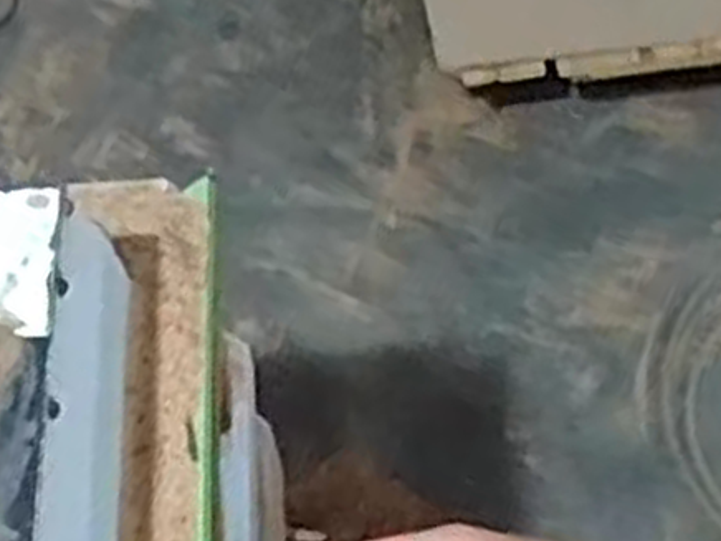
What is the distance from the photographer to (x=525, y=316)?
5.639 feet

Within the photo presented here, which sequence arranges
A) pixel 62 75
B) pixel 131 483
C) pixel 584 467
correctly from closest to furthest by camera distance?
pixel 131 483, pixel 584 467, pixel 62 75

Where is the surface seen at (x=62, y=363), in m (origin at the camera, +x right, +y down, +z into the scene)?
(-0.177, 0.055, 0.770)

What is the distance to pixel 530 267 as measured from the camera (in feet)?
5.808

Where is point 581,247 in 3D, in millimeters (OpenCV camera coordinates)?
(308, -33, 1788)

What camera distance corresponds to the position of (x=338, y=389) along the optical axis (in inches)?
66.89

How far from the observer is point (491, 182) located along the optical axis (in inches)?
72.70

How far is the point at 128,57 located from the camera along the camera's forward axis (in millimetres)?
1937

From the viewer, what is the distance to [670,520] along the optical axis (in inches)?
61.23

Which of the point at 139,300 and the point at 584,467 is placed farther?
the point at 584,467

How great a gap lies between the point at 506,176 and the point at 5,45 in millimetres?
817

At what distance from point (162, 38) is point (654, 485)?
980mm

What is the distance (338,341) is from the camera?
170.2 cm

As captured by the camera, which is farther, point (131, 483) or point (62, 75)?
point (62, 75)

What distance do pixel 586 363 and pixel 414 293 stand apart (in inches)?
9.83

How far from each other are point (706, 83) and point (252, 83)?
2.218 ft

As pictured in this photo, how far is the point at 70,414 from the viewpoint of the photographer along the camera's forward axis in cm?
75.3

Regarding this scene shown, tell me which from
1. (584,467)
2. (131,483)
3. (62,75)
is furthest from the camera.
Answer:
(62,75)

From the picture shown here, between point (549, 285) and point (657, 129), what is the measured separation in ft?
1.013

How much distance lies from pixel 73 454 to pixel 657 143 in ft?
4.269

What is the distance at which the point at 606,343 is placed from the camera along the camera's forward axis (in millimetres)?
1694

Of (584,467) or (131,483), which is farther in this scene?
(584,467)

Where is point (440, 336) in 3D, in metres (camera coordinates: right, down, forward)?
(0.106, 0.087, 1.706)
